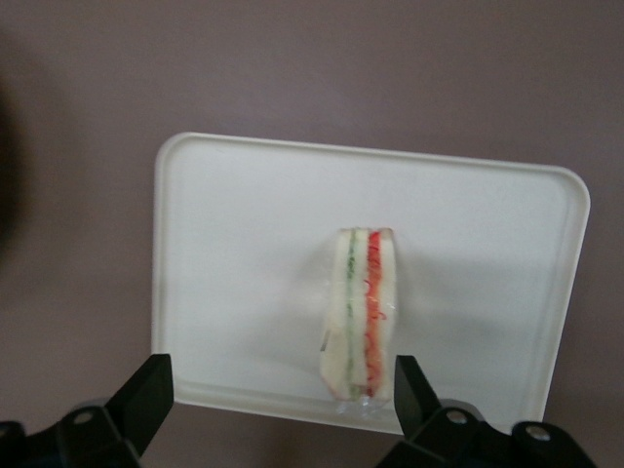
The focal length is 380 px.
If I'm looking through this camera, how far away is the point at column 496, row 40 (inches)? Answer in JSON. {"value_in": 12.3}
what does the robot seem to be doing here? it looks like the gripper is either about to pick up a wrapped sandwich from a white tray or has just put it there.
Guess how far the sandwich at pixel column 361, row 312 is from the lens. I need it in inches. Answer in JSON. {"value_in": 11.6}
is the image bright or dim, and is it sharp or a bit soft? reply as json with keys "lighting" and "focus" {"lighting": "dim", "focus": "a bit soft"}
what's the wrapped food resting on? a white tray
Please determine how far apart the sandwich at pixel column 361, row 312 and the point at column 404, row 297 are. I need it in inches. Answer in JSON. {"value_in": 2.9}
